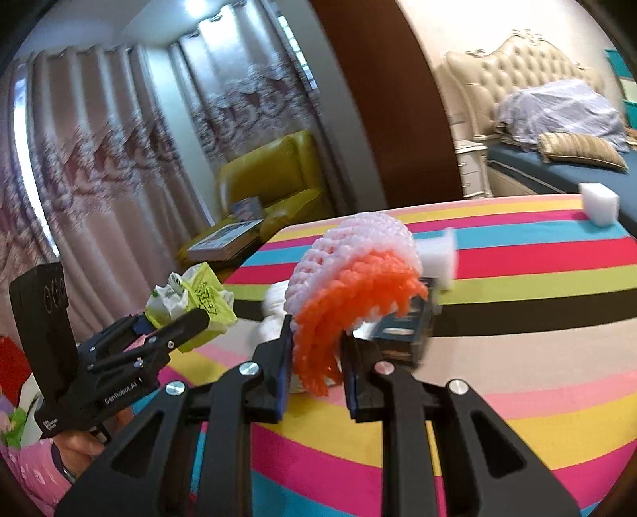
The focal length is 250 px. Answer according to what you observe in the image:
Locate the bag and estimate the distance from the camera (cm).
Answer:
(191, 298), 16.6 cm

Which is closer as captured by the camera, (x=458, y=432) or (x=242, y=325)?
(x=458, y=432)

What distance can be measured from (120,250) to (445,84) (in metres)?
2.336

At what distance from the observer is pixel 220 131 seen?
1.729m

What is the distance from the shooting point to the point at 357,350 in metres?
0.088

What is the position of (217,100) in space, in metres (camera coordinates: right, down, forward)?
(-0.821, -1.332, 1.577)

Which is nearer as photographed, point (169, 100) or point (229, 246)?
point (229, 246)

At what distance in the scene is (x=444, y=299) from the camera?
0.775 feet

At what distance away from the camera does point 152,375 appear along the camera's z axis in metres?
0.103

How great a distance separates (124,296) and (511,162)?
229.2 centimetres

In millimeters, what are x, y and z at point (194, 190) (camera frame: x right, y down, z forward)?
(-896, -520, 1577)

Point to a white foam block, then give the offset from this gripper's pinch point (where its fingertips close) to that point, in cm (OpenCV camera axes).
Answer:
(436, 255), offset (12.0, -4.4, 10.2)

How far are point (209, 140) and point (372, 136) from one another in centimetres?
166.6

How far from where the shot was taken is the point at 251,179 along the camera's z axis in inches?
61.78

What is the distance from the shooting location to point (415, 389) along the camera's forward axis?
63 mm

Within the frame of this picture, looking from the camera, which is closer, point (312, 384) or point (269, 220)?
point (312, 384)

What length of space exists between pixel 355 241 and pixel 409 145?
26.49 inches

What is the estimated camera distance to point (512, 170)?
1038 mm

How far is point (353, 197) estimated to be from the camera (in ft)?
5.678

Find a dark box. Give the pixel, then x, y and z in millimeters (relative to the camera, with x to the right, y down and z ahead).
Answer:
[406, 330], at (69, 54, 179)
